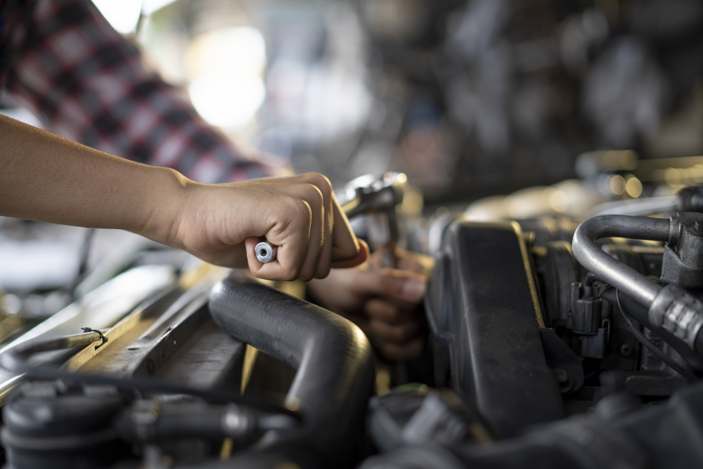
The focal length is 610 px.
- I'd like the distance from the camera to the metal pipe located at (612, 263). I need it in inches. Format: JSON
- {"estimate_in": 16.7}
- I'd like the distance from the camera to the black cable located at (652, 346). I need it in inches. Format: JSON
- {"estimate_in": 17.6}
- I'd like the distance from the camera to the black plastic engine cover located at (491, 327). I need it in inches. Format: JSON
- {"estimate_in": 17.9}
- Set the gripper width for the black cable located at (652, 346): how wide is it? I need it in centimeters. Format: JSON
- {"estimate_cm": 0.5}
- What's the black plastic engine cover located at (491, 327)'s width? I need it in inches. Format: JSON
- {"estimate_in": 3.4}
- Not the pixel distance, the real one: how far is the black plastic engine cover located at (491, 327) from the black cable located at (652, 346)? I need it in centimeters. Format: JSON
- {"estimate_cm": 11.7}
